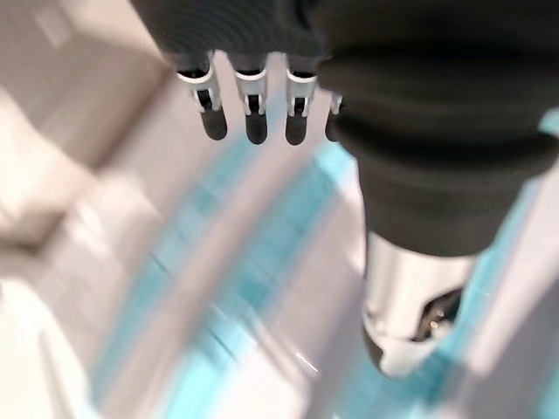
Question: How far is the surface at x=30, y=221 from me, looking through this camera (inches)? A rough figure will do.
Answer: Looks like 18 inches.

